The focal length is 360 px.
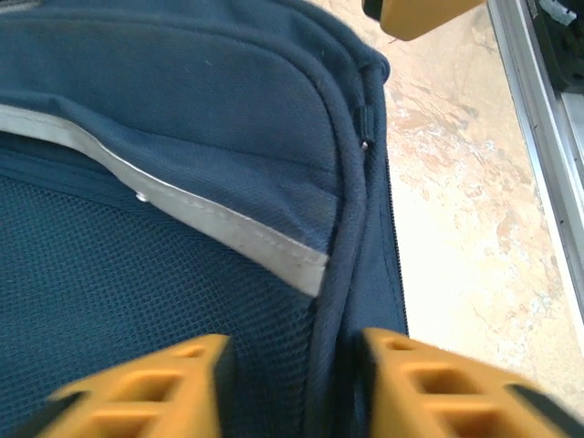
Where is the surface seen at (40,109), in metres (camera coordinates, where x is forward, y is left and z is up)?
(0.119, 0.084, 0.036)

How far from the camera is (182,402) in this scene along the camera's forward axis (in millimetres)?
60

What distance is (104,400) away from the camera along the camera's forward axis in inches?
2.42

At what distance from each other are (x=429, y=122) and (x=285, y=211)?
21.9 centimetres

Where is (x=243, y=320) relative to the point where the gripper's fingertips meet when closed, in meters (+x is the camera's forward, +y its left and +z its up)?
(0.008, 0.014, 0.004)

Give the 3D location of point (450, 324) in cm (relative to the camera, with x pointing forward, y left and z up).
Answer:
(22.2, -10.2, -6.8)

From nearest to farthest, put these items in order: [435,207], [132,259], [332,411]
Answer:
[332,411]
[132,259]
[435,207]

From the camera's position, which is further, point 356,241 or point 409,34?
point 409,34

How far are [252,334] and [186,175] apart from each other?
0.049 metres

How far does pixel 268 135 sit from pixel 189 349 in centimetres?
5.9

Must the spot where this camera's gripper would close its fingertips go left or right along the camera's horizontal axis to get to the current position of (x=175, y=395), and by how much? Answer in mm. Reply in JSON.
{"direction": "left", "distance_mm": 21}

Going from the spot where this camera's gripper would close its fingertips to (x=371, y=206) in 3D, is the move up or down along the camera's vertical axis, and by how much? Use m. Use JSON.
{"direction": "up", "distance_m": 0.037}

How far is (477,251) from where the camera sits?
0.243m

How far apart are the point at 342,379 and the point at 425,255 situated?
0.551 feet

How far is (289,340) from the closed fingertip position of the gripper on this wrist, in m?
0.005

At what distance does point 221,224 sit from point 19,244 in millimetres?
78

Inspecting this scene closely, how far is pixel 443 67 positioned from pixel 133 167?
28.0 cm

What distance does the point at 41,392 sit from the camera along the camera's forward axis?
4.20 inches

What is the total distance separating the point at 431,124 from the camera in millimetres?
273

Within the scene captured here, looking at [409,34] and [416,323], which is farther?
[416,323]

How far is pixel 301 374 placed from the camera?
0.088 metres

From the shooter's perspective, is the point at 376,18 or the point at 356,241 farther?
the point at 376,18

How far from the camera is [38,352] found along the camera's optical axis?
0.363 feet

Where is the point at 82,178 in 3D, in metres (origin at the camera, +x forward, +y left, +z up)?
(0.127, 0.074, 0.014)

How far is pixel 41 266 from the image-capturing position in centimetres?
12.1

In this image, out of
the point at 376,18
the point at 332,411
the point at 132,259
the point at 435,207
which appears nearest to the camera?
the point at 332,411

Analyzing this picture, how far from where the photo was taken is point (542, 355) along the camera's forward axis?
225 mm
